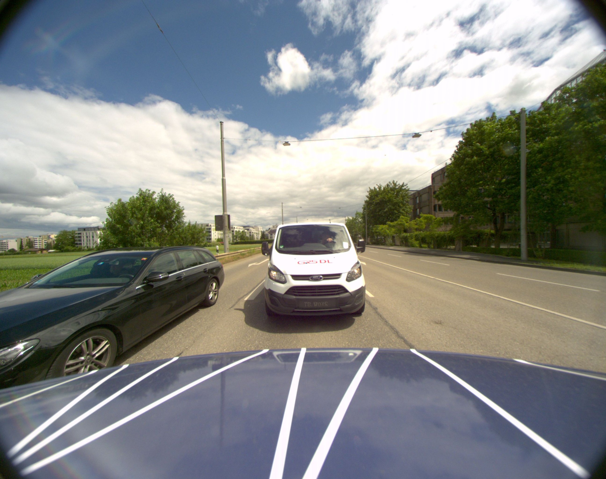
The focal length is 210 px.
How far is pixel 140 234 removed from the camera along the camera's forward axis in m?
8.06

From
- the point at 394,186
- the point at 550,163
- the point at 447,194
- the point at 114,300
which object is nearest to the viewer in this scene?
the point at 114,300

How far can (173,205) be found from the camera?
354 inches

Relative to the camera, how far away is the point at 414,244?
99.2 ft

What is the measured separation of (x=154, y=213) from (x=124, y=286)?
5466 mm

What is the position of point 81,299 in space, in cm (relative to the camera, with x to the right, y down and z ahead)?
(-293, 76, 280)

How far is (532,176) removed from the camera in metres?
16.8

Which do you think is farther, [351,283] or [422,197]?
[422,197]

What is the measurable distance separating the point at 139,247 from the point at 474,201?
22.9 meters

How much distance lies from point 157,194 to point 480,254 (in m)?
23.2

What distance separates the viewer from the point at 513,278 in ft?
28.0

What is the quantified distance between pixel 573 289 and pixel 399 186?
148 ft

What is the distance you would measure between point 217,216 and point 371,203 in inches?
1706

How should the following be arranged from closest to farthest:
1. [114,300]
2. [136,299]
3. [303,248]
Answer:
1. [114,300]
2. [136,299]
3. [303,248]

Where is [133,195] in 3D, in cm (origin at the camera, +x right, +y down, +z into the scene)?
(-622, -170, 777)

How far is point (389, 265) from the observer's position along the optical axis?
12963 mm

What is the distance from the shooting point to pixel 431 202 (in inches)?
1862

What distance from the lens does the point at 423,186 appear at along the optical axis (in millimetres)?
51318

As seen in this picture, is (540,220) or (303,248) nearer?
(303,248)

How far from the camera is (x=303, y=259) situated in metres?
4.01

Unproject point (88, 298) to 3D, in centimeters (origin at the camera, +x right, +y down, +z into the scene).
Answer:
(-289, 76, 284)

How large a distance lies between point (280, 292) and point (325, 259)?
1094 mm
